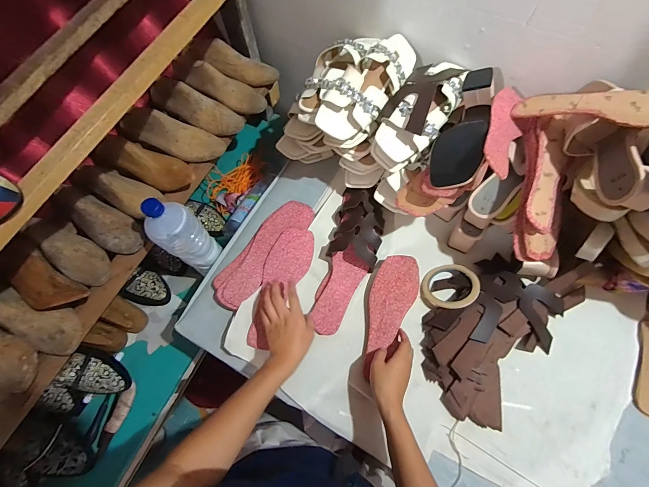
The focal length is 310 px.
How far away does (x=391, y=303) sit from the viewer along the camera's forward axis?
1.933 ft

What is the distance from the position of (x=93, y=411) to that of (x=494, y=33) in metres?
1.121

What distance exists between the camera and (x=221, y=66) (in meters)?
0.762

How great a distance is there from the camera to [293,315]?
53.2 cm

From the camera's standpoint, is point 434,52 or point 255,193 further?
point 255,193

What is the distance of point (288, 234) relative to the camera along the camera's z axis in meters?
0.639

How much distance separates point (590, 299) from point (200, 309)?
760mm

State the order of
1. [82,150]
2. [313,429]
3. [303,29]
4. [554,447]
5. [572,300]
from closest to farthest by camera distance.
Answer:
[82,150] → [554,447] → [572,300] → [303,29] → [313,429]

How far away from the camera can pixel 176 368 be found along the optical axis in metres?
0.727

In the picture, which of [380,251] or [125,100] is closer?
[125,100]

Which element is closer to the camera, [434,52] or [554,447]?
[554,447]

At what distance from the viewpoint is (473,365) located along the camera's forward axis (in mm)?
522

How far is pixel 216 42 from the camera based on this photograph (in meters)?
0.729

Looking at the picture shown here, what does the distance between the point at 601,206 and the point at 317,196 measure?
507 mm

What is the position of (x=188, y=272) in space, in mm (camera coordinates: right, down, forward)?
(-364, 78, 829)

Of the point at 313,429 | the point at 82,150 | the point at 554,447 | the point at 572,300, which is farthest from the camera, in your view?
the point at 313,429

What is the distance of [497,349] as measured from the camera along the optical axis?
536 mm

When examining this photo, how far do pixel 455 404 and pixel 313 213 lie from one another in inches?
17.45

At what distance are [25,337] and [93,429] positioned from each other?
0.969 feet

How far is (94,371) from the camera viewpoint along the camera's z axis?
0.664 m

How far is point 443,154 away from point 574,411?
19.52 inches

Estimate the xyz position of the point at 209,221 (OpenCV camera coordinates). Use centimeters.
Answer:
(-30.1, -5.7, 81.5)

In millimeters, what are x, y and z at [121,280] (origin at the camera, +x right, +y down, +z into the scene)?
(-394, 72, 605)
